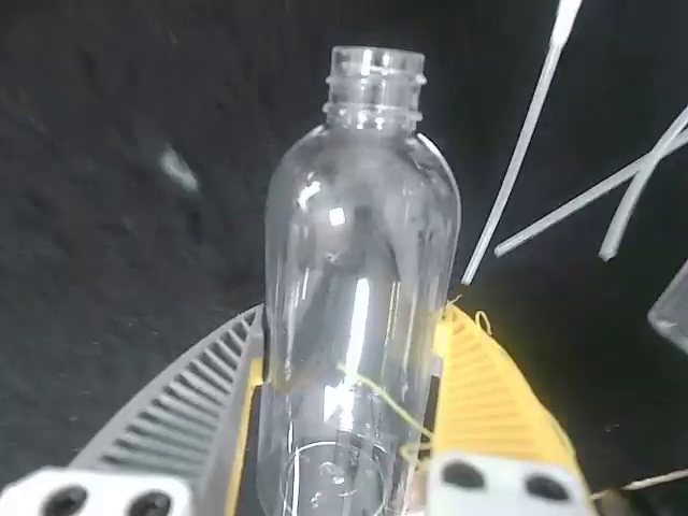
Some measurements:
Can you tell if the spot at 622,402 is closer to the camera than the capless bottle located at 361,204?
no

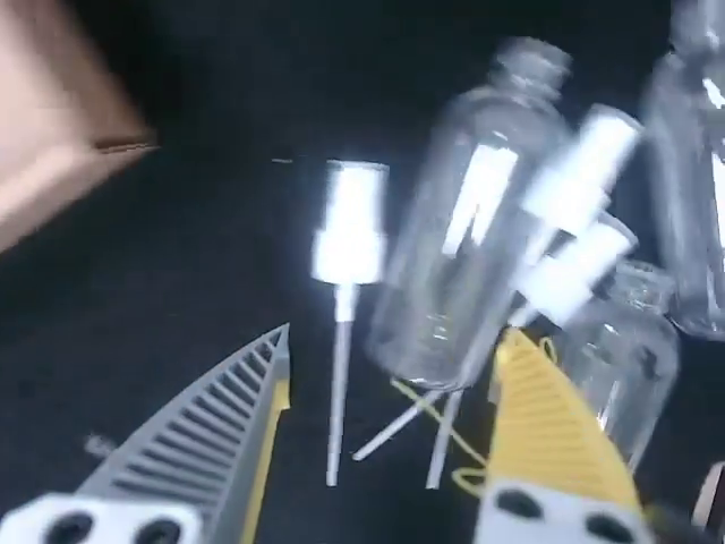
Can you tell if the spot at 91,503 is closer to the camera than the bottle located at 465,238?
yes

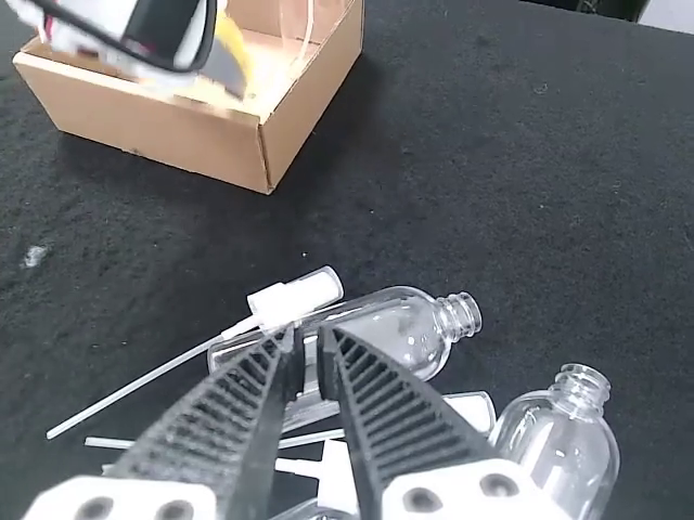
Can you tell if the spot at 659,210 is closer to the camera than the spot at 668,462?
no

